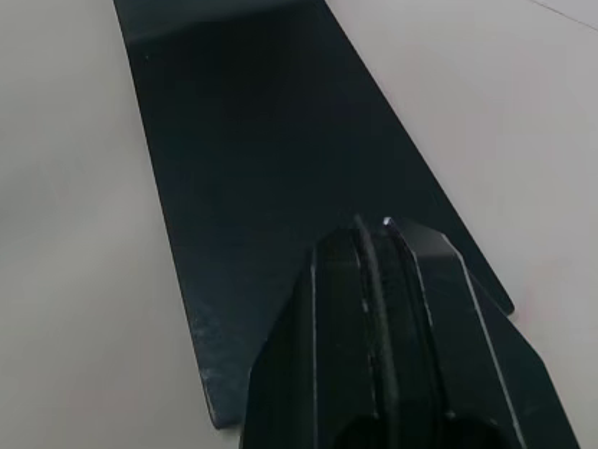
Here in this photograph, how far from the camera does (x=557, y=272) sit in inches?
4.07

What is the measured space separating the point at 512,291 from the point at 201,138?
6.6 centimetres

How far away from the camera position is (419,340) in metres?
0.063

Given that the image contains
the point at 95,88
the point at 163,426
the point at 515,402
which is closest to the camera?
the point at 515,402

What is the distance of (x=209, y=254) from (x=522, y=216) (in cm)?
6.1

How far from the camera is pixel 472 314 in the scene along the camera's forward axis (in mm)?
67

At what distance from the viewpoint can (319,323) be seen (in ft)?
0.216

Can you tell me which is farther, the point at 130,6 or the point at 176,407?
the point at 130,6

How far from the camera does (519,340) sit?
0.066 meters

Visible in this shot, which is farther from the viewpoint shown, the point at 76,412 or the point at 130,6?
the point at 130,6

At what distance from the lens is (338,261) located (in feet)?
0.259

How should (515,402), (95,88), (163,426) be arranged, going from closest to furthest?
(515,402) → (163,426) → (95,88)

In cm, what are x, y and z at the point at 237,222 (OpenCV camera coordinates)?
(-1.1, -0.1, 10.5)

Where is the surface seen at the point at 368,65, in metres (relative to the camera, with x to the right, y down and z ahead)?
(0.017, -0.038, 0.133)

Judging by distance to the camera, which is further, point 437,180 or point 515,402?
point 437,180

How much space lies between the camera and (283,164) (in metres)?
0.111

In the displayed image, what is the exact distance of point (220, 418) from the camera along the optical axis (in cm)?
9.0

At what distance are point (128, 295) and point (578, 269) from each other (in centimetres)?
8.2

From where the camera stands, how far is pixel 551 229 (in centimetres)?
10.9

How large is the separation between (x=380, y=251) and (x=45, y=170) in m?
0.074

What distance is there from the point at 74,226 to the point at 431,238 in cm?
6.7

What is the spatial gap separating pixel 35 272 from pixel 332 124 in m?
0.063

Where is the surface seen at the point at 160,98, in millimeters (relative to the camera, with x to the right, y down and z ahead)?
(-30, -27, 122)
